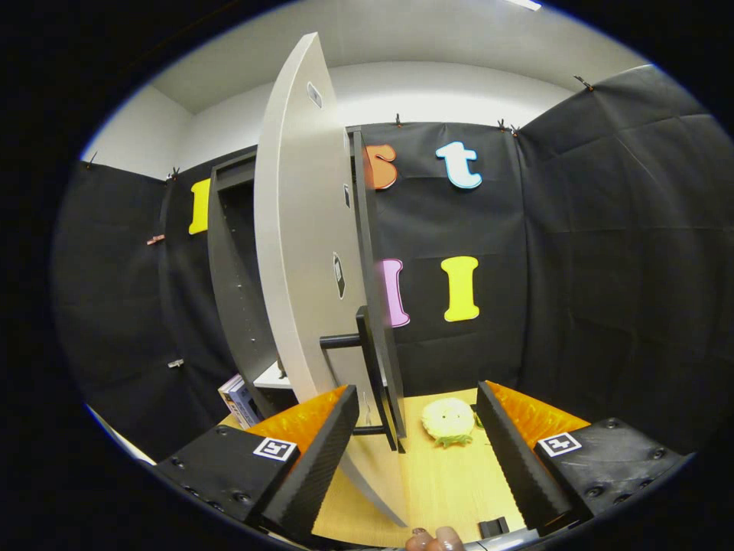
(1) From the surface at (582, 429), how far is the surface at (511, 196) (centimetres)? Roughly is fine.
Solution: About 118 centimetres.
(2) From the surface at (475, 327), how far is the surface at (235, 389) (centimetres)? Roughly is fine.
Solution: About 101 centimetres.
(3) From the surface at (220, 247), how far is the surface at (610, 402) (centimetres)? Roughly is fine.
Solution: About 133 centimetres.
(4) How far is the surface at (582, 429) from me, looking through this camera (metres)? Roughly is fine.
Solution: About 0.05 metres.
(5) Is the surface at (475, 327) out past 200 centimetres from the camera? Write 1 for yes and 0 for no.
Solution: 0
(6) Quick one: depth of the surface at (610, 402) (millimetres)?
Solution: About 439 millimetres.
